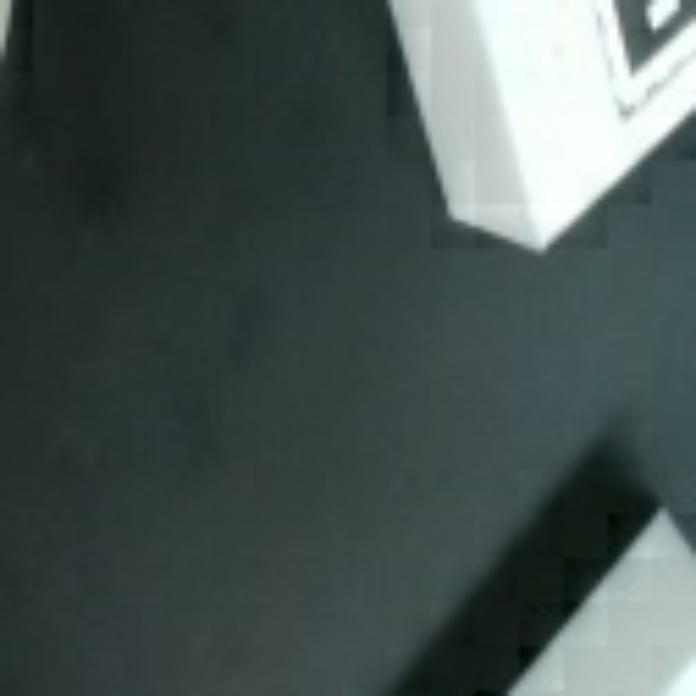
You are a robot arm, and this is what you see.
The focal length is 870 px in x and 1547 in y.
<question>distance between pixel column 582, row 671 and pixel column 102, row 113?
(1) 0.07 m (2) 0.02 m (3) 0.13 m (4) 0.04 m</question>
<answer>(3) 0.13 m</answer>
<question>Distance of pixel column 582, row 671 from the lens?
(1) 0.20 m (2) 0.09 m</question>
<answer>(1) 0.20 m</answer>
<question>What's the range from the camera to pixel column 483, row 24?
(1) 0.25 m (2) 0.15 m</question>
<answer>(2) 0.15 m</answer>
<question>What's the distance to pixel column 483, row 162 from the camera position?
(1) 0.17 m (2) 0.31 m</question>
<answer>(1) 0.17 m</answer>
